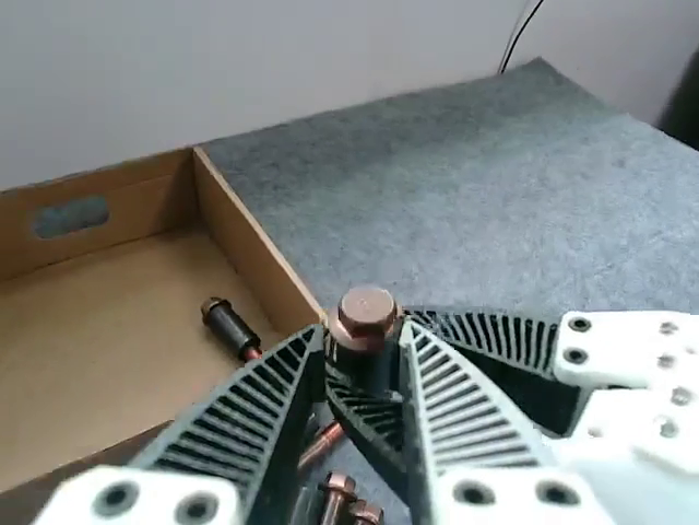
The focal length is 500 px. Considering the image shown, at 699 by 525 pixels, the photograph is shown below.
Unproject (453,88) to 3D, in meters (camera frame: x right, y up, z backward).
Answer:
(0.128, 0.191, -0.567)

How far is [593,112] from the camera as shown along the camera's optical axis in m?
0.58

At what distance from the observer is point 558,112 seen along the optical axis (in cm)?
56.3

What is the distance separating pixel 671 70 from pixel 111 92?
97.6 cm

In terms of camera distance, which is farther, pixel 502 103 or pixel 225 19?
pixel 502 103

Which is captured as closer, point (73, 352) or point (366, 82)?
point (73, 352)

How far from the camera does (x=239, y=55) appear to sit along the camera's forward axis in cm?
44.4

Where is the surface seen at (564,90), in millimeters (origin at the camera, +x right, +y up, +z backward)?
(270, 201, -605)

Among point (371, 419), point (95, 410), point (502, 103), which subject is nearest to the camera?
point (371, 419)

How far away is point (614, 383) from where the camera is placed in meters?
0.11

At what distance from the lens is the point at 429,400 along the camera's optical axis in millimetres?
90

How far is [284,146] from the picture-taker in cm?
43.8

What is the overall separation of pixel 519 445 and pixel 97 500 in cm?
6.4

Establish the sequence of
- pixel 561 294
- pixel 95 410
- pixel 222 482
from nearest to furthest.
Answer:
pixel 222 482 → pixel 95 410 → pixel 561 294

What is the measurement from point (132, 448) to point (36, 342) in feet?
0.40

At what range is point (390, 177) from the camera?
0.43m

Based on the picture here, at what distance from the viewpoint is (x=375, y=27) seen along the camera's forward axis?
1.661 ft

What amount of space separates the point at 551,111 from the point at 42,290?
526 millimetres

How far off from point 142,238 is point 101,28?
0.16m

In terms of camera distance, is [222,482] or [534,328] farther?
[534,328]

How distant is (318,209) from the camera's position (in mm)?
385

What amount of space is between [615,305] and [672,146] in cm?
29.2

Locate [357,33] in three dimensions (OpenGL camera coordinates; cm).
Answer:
(1.7, 22.2, -49.8)
